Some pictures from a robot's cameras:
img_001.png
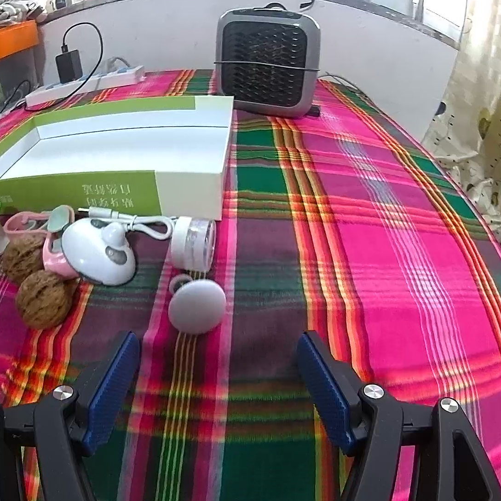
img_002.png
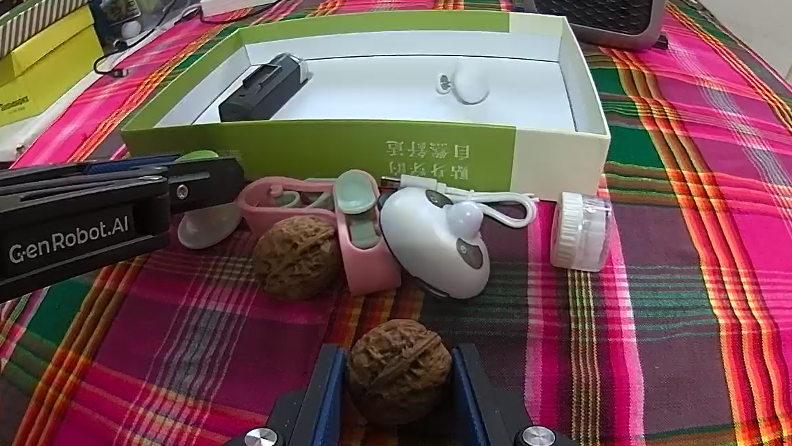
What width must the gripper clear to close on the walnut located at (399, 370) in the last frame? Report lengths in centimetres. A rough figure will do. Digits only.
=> 3
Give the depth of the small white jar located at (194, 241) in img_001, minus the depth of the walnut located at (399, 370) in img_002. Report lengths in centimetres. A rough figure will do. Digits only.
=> 3
